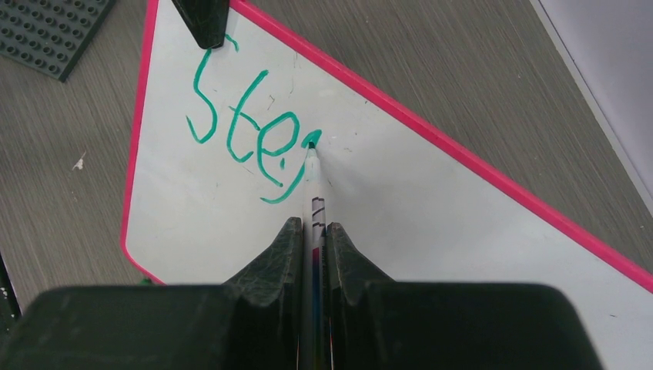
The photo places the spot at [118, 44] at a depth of 38 centimeters.
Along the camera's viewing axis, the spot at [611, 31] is 41 centimeters out.
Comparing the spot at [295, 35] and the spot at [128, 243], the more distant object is the spot at [128, 243].
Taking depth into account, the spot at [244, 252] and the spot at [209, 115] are 11 centimeters apart.
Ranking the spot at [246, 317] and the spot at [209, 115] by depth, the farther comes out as the spot at [209, 115].
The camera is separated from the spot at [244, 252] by 25 centimeters.
